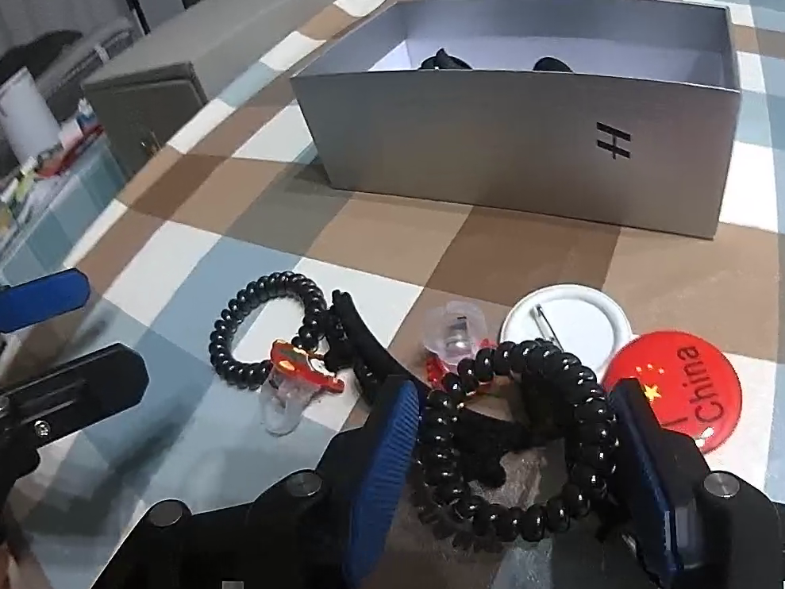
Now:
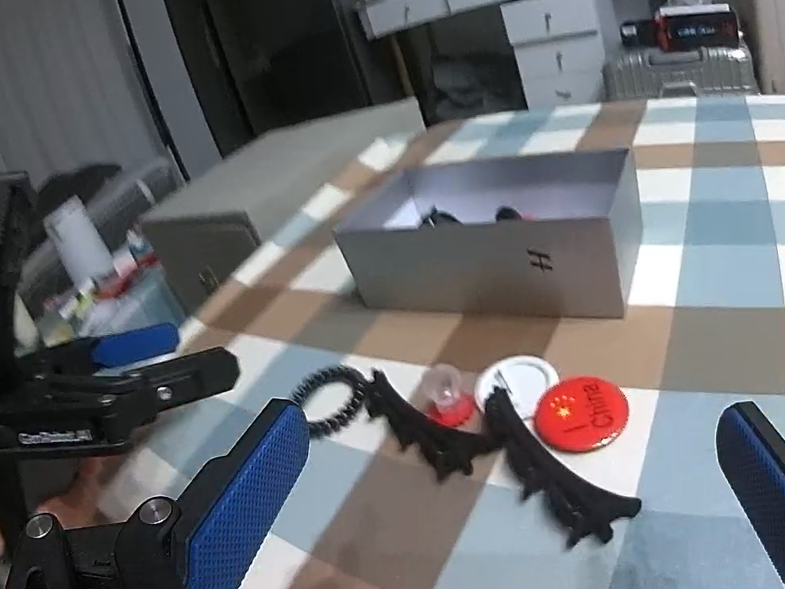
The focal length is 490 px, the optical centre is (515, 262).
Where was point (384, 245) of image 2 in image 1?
[362, 95]
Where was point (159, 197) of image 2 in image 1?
[111, 58]
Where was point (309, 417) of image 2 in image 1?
[240, 358]
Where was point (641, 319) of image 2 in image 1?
[738, 246]
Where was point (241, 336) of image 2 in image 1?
[169, 224]
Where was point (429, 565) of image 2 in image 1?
out of view
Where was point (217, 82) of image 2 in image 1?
out of view
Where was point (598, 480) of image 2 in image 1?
hidden
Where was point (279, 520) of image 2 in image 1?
hidden
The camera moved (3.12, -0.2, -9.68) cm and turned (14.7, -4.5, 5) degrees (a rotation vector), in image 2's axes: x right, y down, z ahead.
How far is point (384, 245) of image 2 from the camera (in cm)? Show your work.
In image 1: (362, 95)
Lens distortion: too large to triangulate
Depth by eye ≈ 29.5 cm
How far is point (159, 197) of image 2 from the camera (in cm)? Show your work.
In image 1: (111, 58)
Lens distortion: too large to triangulate
Depth by eye ≈ 144.3 cm
